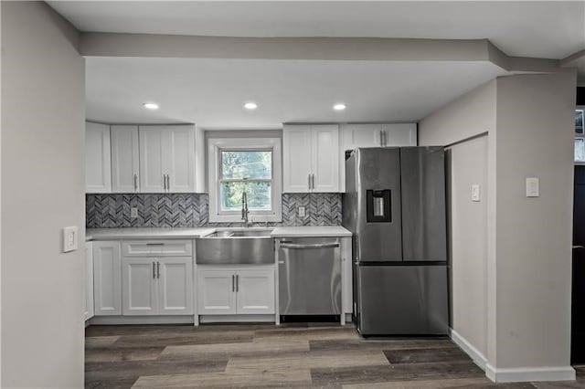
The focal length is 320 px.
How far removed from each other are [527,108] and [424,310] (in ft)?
5.95

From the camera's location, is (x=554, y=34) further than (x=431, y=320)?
No

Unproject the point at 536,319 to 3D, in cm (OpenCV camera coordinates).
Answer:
(170, 87, 220)

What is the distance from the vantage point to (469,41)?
74.4 inches

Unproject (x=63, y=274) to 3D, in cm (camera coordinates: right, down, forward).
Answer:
(-114, 40, 157)

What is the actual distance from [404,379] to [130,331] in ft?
8.18

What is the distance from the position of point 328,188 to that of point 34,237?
8.87ft

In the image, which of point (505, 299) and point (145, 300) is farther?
point (145, 300)

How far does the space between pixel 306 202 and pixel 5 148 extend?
2.96 meters

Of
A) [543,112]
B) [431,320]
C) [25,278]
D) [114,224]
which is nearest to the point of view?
[25,278]

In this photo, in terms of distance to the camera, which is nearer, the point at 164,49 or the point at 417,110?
the point at 164,49

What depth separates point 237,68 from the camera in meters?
1.96

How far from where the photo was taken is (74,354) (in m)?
1.67

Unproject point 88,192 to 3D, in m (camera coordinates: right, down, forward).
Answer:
(-2.22, -0.02, 3.44)

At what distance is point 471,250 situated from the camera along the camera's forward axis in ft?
8.33

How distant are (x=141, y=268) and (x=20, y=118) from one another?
2.15 meters

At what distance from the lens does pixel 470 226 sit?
2549mm

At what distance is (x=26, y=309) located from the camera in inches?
52.8

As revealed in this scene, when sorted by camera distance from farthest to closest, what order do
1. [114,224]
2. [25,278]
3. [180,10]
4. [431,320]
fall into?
[114,224] → [431,320] → [180,10] → [25,278]

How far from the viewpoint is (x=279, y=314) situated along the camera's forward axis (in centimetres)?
315

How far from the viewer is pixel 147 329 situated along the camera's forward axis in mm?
3088

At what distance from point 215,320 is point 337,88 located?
2502 millimetres

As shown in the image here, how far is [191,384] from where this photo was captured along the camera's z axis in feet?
7.13
